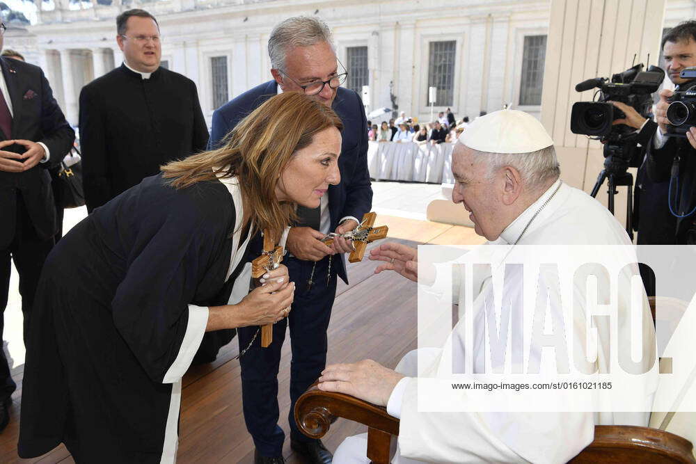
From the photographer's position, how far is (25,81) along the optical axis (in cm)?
245

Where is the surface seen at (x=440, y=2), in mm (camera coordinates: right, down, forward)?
(4603, -11377, 24484)

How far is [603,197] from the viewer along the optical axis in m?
4.84

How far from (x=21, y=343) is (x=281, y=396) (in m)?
1.79

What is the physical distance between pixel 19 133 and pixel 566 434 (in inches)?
104

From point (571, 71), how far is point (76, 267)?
16.1ft

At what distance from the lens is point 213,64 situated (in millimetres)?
33156

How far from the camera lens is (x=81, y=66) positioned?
130 ft

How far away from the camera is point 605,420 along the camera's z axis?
1175 millimetres

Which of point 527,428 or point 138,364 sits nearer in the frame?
point 527,428

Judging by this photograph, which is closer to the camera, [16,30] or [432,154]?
[432,154]

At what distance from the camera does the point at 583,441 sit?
3.28ft

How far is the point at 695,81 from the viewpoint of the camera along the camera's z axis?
7.57ft

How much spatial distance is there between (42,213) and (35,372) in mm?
1232

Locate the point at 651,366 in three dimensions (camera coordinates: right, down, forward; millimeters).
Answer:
(764, 339, 1246)

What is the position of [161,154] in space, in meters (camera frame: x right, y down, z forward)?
(-1.09, -0.46, 2.90)

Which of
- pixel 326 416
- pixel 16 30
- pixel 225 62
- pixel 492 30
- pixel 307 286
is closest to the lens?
pixel 326 416

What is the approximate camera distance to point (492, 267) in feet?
5.05

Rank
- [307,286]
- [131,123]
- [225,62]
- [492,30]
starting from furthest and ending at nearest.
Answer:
[225,62] → [492,30] → [131,123] → [307,286]

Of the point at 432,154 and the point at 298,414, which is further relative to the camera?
the point at 432,154

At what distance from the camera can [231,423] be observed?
2381mm

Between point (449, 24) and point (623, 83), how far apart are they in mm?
23735

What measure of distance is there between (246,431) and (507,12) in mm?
24455
